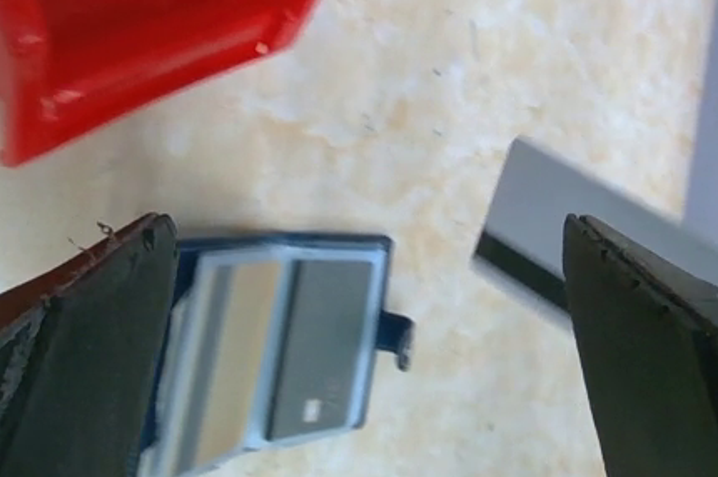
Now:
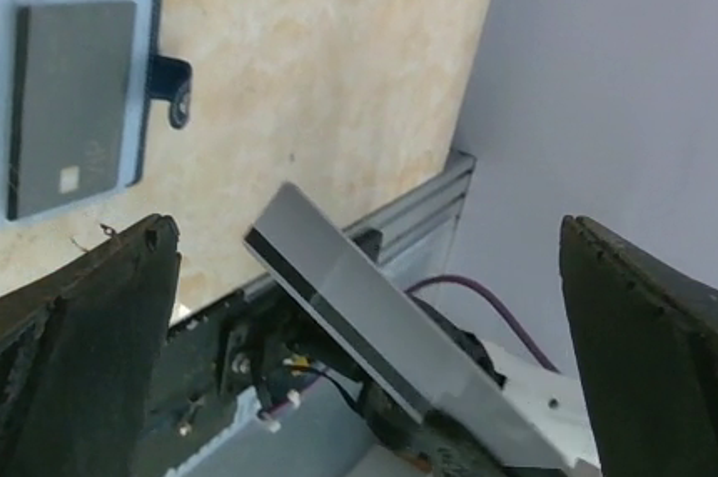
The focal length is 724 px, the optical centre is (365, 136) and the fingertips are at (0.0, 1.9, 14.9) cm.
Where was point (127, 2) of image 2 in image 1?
[367, 263]
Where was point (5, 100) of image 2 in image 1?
[277, 333]
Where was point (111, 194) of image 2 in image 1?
[340, 432]
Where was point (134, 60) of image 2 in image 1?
[367, 313]
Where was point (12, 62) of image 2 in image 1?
[286, 303]
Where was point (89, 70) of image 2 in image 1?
[336, 316]
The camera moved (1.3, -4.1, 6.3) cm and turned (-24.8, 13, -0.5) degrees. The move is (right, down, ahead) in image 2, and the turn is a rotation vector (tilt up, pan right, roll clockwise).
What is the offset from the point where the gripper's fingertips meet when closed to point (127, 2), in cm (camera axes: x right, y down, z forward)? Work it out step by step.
Same point in image 1: (367, 263)
Lens distortion: small
Corrected for the turn = (367, 263) rotated by (24.8, -13, 0.5) degrees = (196, -59)
Parallax in x = 196 − 127 = 69 px
Pixels from centre = 196 − 365 = -169 px
Depth = (focal length × move right − pixels from centre × move ahead) ÷ parallax = (724 × 1.3 − (-169) × 6.3) ÷ 69 = (941.2 − (-1064.7)) ÷ 69 = 2005.9 ÷ 69 = 29.1 cm
Right of the camera = (x − centre x) × depth ÷ focal length = (127 − 365) × 29.1 ÷ 724 = -9.6 cm
Down from the camera = (y − centre y) × depth ÷ focal length = (2 − 136) × 29.1 ÷ 724 = -5.4 cm
Offset = (right, down, depth) − fingertips = (-9.6, -5.4, 29.1) − (0.0, 1.9, 14.9) = (-9.6, -7.3, 14.2) cm
Would the fingertips close on that exact spot? no
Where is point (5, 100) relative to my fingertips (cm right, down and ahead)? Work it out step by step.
Same point in image 1: (277, 333)
Lens distortion: small
Corrected for the turn = (277, 333) rotated by (24.8, -13, 0.5) degrees = (104, 13)
Parallax in x = 104 − 5 = 99 px
Pixels from centre = 104 − 365 = -261 px
Depth = (focal length × move right − pixels from centre × move ahead) ÷ parallax = (724 × 1.3 − (-261) × 6.3) ÷ 99 = (941.2 − (-1644.3)) ÷ 99 = 2585.5 ÷ 99 = 26.1 cm
Right of the camera = (x − centre x) × depth ÷ focal length = (5 − 365) × 26.1 ÷ 724 = -13.0 cm
Down from the camera = (y − centre y) × depth ÷ focal length = (100 − 136) × 26.1 ÷ 724 = -1.3 cm
Offset = (right, down, depth) − fingertips = (-13.0, -1.3, 26.1) − (0.0, 1.9, 14.9) = (-13.0, -3.2, 11.2) cm
Would the fingertips close on that exact spot? no
